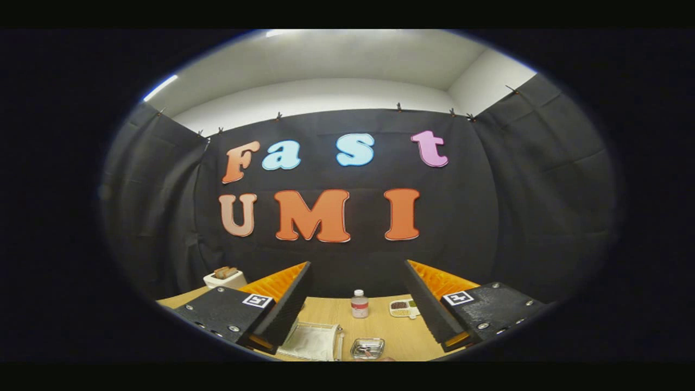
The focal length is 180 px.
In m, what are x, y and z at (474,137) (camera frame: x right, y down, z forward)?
(0.767, -0.469, 0.856)

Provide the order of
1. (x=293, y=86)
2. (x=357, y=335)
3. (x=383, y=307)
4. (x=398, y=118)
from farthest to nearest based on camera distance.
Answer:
(x=293, y=86), (x=398, y=118), (x=383, y=307), (x=357, y=335)

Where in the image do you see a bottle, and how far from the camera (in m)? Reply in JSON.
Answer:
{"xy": [359, 303], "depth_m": 0.575}

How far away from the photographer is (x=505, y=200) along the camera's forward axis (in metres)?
0.76

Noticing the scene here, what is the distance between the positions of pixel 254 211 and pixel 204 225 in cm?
41.2

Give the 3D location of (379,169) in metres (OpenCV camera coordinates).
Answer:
(0.130, -0.183, 0.840)

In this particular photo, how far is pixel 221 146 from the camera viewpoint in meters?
0.90

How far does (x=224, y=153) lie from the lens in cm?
88.6

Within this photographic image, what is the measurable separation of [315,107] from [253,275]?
1.43m

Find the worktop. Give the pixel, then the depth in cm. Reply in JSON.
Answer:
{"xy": [380, 331], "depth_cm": 48.2}

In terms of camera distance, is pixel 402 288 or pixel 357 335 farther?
pixel 402 288

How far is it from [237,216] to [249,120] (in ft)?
3.21

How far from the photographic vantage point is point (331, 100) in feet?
4.14

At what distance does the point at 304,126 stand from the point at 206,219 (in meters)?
0.88

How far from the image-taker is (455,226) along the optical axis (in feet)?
2.61

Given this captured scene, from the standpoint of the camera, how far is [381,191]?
82.4 cm

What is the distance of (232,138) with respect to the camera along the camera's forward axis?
902 millimetres

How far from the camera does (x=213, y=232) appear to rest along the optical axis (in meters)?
0.83

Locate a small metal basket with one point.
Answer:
[367,348]

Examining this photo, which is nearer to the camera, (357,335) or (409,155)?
(357,335)
